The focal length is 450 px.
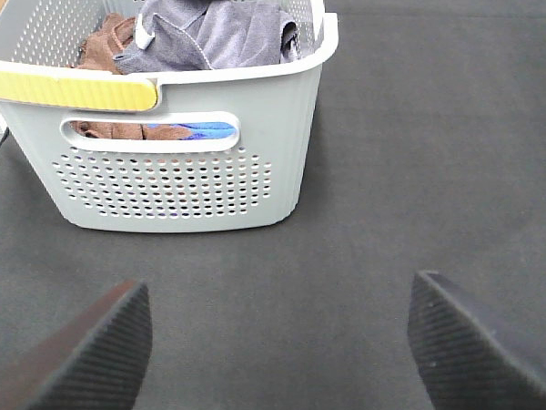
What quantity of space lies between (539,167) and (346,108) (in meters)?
0.227

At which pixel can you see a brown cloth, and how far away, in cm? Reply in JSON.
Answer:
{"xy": [106, 41], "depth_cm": 51.2}

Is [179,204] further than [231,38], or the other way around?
[231,38]

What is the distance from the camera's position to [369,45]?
64.8 cm

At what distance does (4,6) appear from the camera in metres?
0.365

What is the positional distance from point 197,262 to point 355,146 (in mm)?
228

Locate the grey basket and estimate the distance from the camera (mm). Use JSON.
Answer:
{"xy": [168, 181], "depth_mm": 371}

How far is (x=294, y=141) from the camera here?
0.358 meters

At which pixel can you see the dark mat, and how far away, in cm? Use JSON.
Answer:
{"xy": [425, 172], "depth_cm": 49.5}

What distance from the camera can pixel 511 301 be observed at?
40.2cm

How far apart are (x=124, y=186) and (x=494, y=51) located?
1.832 ft

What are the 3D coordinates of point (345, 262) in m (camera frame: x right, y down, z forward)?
(0.068, 0.054, 0.423)

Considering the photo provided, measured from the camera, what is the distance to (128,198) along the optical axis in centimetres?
38.9

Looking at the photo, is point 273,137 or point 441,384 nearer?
point 441,384

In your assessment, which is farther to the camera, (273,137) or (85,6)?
(85,6)

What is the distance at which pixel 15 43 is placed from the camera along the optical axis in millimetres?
384

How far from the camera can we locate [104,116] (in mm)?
304

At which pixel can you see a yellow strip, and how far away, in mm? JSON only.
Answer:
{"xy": [69, 87], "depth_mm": 279}

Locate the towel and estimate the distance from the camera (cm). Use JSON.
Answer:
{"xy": [215, 35], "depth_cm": 51.5}

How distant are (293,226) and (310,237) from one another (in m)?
0.021

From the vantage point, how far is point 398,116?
0.552m

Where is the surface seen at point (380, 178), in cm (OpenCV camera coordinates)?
(11.8, -2.9, 48.9)
